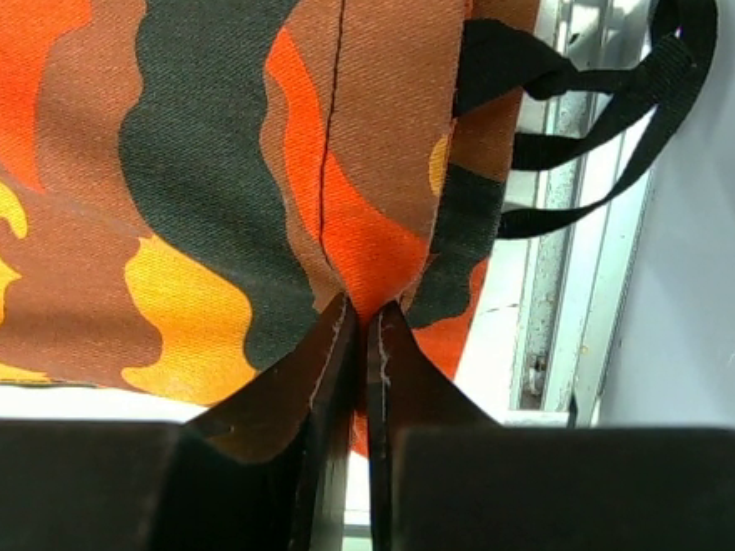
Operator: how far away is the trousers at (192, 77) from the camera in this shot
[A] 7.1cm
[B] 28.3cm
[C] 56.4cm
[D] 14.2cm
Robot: [D] 14.2cm
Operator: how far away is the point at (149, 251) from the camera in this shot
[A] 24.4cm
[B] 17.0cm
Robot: [B] 17.0cm
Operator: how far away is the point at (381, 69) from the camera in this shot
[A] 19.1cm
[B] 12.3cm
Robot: [B] 12.3cm
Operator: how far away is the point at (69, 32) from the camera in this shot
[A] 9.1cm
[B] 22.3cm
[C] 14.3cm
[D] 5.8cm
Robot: [C] 14.3cm
